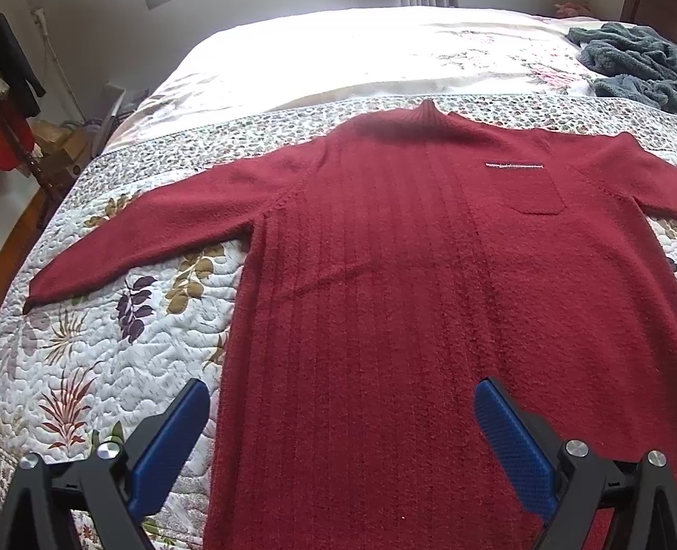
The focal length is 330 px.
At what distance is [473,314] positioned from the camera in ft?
0.838

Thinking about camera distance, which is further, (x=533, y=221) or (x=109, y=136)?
(x=109, y=136)

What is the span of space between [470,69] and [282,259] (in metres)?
0.630

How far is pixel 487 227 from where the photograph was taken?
1.003 ft

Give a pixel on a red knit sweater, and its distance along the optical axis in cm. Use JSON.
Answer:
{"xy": [396, 294], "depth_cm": 27.6}

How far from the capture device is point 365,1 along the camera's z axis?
125.5 cm

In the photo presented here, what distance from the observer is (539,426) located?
0.074 m

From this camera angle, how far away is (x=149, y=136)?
622 millimetres

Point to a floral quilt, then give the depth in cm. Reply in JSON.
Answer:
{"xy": [89, 349], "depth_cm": 28.1}

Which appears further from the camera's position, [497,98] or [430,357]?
[497,98]

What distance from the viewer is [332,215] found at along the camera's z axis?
13.61 inches

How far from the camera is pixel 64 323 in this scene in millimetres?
316

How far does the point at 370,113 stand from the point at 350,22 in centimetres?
76.1

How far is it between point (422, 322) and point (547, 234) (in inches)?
6.93

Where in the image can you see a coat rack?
(18,145)

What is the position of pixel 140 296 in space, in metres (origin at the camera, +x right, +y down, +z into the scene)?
(-0.211, 0.022, 0.306)

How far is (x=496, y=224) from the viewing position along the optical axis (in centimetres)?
30.8

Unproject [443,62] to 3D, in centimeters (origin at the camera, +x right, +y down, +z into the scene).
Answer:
(24.5, -50.2, 63.1)

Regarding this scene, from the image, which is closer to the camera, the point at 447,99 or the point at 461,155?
the point at 461,155

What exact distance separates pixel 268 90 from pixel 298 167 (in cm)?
36.7
